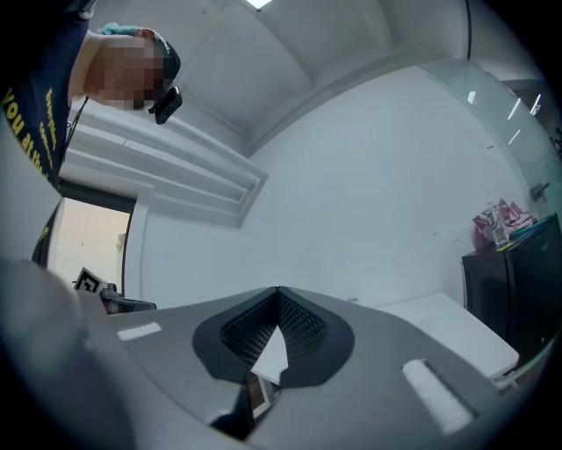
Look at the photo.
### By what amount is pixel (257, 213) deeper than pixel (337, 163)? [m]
0.46

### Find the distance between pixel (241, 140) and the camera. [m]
1.96

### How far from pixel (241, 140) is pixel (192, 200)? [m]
1.43

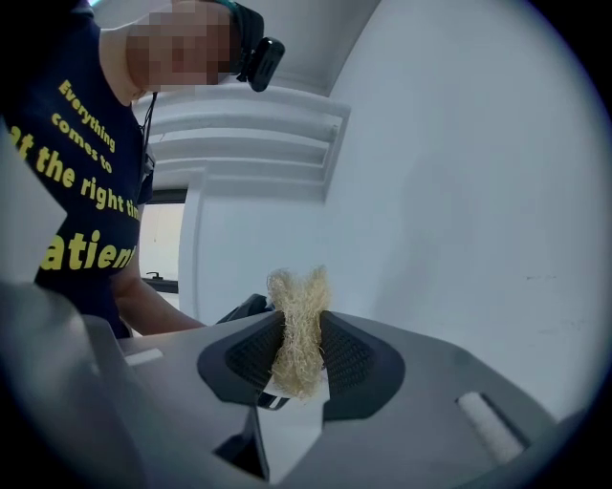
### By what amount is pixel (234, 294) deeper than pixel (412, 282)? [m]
0.50

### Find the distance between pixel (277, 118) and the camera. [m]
0.76

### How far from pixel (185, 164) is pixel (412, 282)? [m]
1.56

